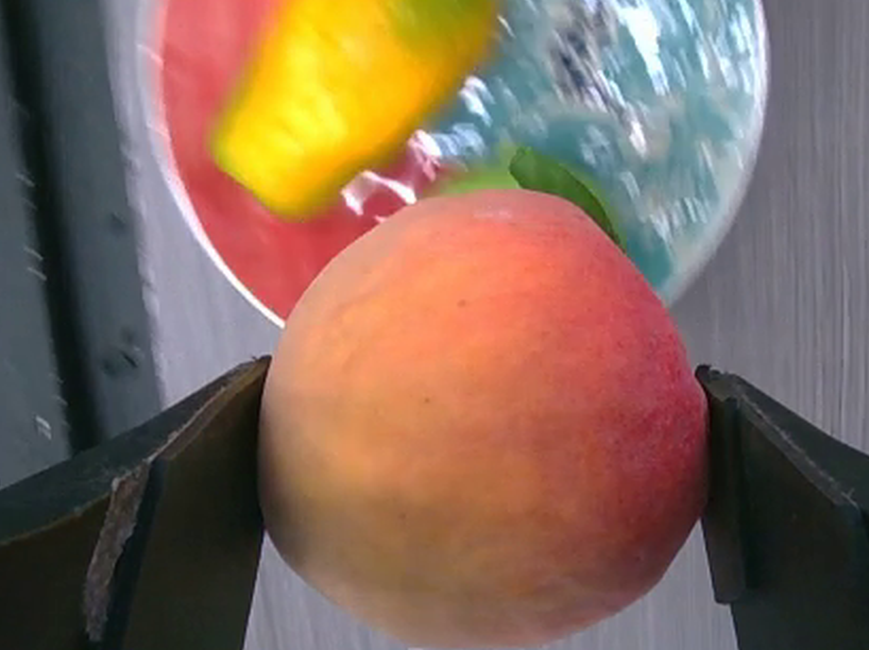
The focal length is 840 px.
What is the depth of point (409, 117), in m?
0.259
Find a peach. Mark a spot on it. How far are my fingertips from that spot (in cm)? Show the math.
Where the fingertips would meet: pixel (495, 390), depth ≈ 14.9 cm
Peach: pixel (483, 419), depth ≈ 10.8 cm
Forward = object depth - fingertip depth = 10.8 - 14.9 = -4.1 cm
Right of the fingertips ≈ -0.1 cm
Down from the fingertips ≈ -0.1 cm
Straight-line distance = √(forward² + right² + down²) = √((-4.1)² + (-0.1)² + (-0.1)²) = 4.1 cm
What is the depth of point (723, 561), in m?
0.132
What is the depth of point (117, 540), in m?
0.082
